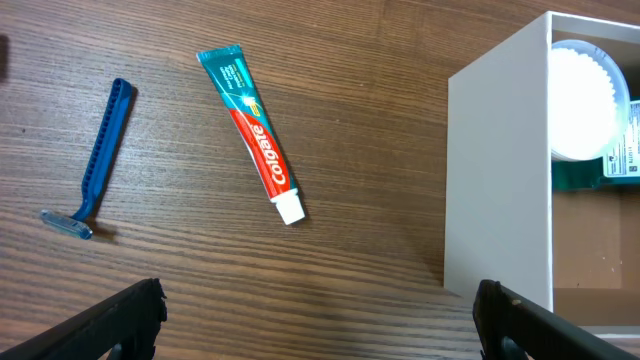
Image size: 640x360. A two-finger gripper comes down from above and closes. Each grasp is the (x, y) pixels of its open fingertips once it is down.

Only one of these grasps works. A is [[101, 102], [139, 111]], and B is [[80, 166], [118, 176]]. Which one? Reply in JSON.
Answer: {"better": "B", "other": "off_balance"}

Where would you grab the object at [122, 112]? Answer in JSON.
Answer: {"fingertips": [[78, 145], [129, 168]]}

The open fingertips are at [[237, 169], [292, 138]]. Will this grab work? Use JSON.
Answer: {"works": true}

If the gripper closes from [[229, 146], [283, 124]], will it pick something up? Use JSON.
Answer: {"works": true}

